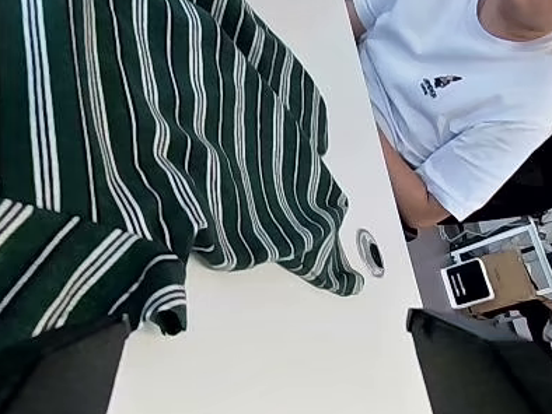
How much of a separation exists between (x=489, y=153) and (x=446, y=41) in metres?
0.23

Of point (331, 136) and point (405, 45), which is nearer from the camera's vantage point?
point (331, 136)

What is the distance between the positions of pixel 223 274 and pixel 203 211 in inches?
1.45

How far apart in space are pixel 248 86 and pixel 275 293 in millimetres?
166

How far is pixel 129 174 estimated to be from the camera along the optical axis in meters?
0.21

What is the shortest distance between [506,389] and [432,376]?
0.03 m

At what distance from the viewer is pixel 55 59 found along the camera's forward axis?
201 mm

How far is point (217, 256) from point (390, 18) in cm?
83.3

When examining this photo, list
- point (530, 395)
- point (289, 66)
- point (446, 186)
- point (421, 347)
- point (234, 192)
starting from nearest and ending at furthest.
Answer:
point (530, 395) < point (421, 347) < point (234, 192) < point (289, 66) < point (446, 186)

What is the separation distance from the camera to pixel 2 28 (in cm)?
18.7

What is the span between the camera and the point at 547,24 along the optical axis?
2.620 feet

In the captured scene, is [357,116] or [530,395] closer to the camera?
[530,395]

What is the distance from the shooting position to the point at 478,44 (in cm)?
85.4

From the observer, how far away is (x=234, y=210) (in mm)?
267

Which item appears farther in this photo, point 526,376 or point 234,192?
point 234,192

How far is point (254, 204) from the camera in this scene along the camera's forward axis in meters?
0.29

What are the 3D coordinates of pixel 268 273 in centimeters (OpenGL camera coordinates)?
(-0.5, -4.4, -27.6)

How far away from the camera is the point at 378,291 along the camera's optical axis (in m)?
0.42

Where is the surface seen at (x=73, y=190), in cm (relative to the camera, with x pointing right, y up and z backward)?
(-8.2, 0.6, -17.8)

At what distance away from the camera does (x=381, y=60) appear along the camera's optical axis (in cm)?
91.5

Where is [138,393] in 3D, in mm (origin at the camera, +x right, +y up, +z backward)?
(-57, -77, -167)

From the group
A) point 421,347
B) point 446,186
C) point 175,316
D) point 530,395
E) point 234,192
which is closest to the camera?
point 530,395

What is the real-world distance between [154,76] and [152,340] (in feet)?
0.50
